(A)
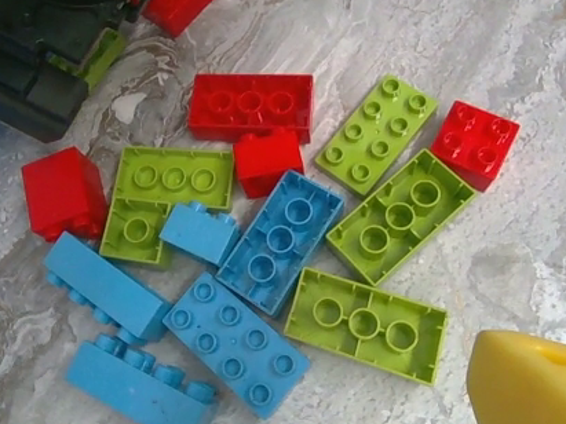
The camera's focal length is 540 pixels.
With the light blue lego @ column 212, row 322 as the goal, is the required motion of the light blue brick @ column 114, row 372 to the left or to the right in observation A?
Right
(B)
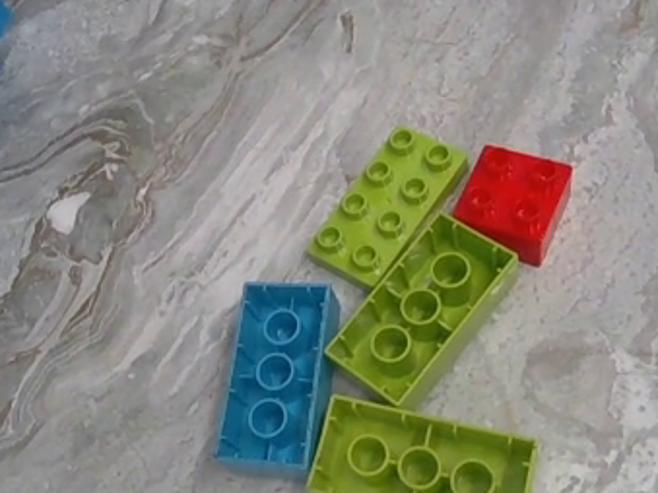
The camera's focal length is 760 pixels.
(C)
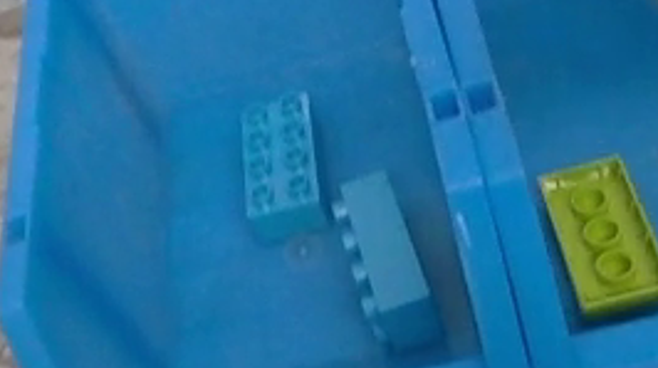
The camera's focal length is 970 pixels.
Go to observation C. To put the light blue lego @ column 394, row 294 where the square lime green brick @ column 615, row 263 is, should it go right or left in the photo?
Right
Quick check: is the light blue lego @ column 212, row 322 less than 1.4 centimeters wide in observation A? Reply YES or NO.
NO
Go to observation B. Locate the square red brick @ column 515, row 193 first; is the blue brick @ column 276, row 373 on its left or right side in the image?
Left
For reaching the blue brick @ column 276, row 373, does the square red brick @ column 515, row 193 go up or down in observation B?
Down
